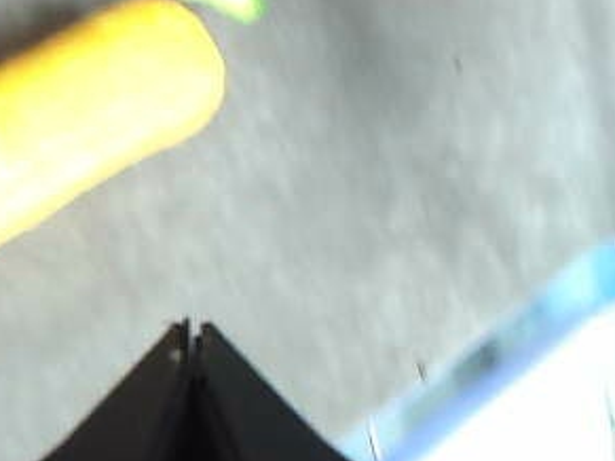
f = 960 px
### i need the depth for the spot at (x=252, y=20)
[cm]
36.1

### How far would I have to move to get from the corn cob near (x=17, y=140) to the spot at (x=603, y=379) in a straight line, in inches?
16.4

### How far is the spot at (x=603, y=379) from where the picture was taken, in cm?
56.2

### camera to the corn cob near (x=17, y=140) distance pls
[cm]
23.2

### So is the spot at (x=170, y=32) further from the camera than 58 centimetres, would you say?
No.

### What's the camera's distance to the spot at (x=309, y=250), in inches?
14.6

